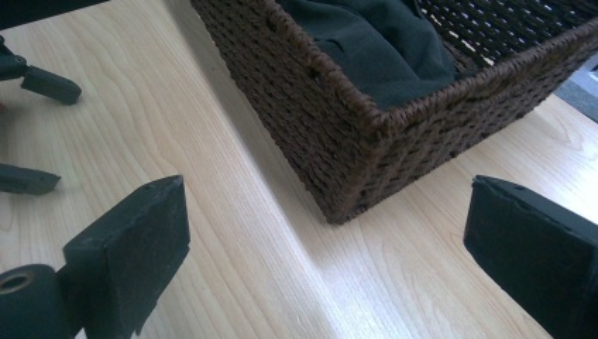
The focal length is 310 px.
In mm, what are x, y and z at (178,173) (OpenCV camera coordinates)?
(-102, 3, 260)

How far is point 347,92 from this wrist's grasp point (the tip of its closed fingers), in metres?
0.055

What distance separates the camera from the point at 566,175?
274mm

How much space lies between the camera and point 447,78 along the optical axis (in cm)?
26.4

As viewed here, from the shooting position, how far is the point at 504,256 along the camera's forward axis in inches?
3.11

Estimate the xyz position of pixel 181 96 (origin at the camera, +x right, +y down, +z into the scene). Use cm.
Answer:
(-11.6, -7.2, 30.4)

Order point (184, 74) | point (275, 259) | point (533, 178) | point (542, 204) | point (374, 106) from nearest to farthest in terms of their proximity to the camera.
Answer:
1. point (542, 204)
2. point (374, 106)
3. point (275, 259)
4. point (533, 178)
5. point (184, 74)

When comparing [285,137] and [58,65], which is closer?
[285,137]

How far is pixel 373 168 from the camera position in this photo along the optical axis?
175 millimetres

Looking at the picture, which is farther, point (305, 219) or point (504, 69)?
point (305, 219)

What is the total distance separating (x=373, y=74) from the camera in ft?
0.838

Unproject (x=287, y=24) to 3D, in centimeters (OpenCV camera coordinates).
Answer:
(-0.6, -8.0, 17.0)

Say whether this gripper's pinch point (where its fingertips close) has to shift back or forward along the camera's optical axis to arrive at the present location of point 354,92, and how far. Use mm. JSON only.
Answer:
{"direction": "forward", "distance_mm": 30}

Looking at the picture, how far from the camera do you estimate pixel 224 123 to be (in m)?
0.289

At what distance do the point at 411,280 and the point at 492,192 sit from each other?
0.162 metres

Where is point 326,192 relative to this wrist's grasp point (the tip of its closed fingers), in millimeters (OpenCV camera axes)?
(11, 10, 106)

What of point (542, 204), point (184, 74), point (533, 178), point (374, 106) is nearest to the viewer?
point (542, 204)

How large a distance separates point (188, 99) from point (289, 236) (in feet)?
0.562

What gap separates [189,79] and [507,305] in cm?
33.7

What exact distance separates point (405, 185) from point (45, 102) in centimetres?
34.5

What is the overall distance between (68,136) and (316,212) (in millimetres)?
234

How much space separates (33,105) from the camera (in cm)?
29.3

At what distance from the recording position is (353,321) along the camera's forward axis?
8.14 inches

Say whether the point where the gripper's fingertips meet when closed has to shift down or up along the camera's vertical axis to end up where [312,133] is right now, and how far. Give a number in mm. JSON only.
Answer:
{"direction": "up", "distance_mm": 30}

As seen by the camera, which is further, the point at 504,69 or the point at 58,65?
the point at 58,65

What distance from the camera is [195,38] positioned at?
35.0 centimetres
